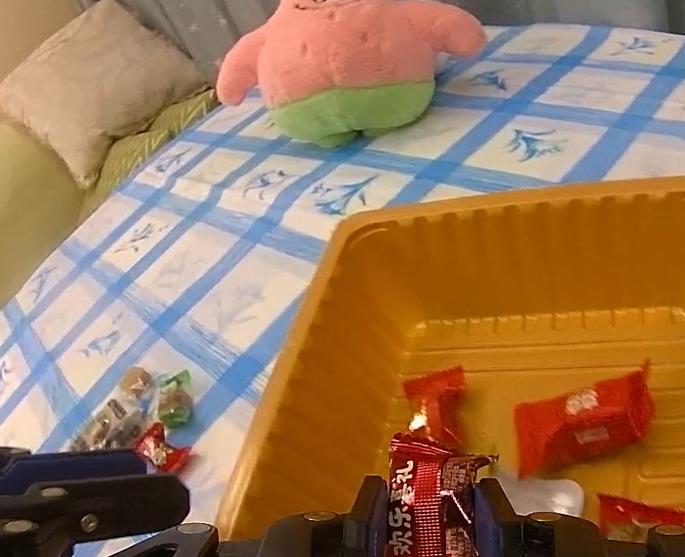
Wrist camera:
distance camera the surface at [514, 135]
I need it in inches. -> around 18.0 inches
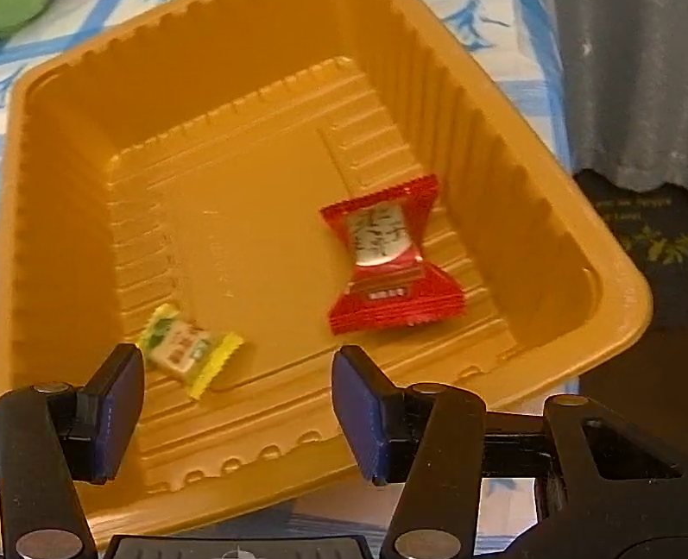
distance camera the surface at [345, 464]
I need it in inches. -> around 6.8 inches
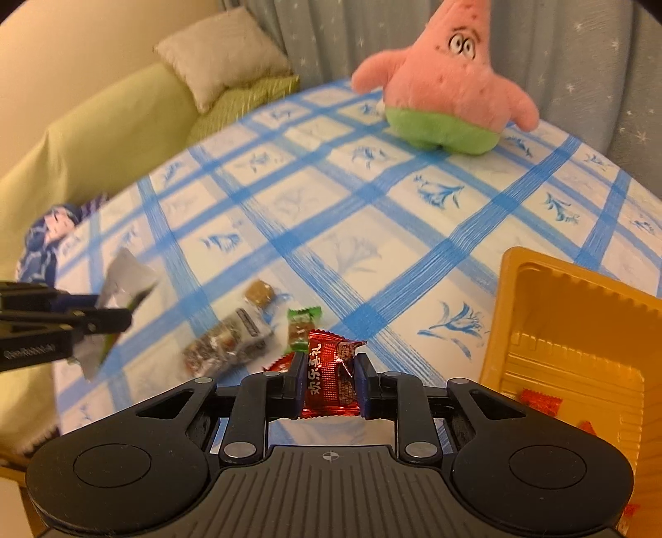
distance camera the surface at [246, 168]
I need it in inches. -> around 16.2 inches
